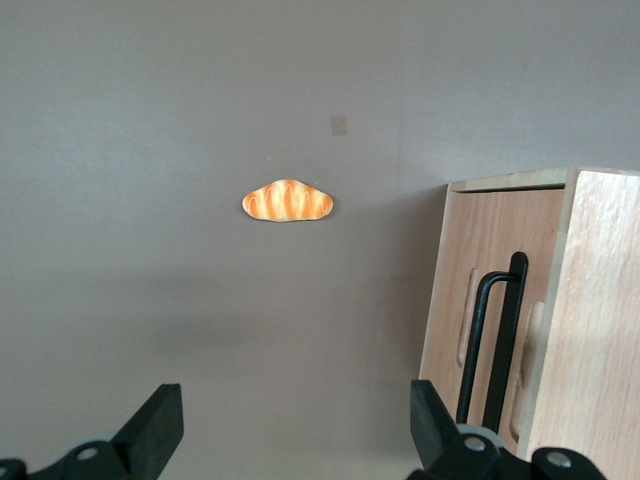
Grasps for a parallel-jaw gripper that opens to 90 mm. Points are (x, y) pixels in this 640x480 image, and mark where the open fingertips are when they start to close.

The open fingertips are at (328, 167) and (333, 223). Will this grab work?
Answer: No

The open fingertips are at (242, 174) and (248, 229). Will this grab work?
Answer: No

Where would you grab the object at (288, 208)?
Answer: [[288, 174], [288, 227]]

